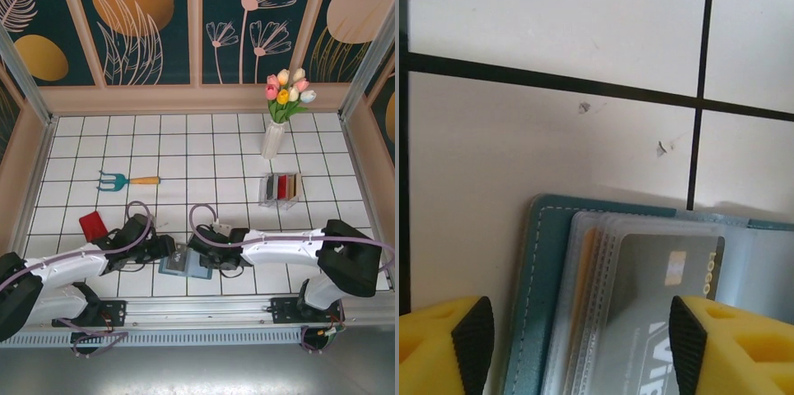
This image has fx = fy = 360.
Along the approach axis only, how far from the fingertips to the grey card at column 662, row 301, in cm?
about 1.1 centimeters

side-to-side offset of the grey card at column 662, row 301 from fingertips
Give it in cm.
right 2.5 centimeters

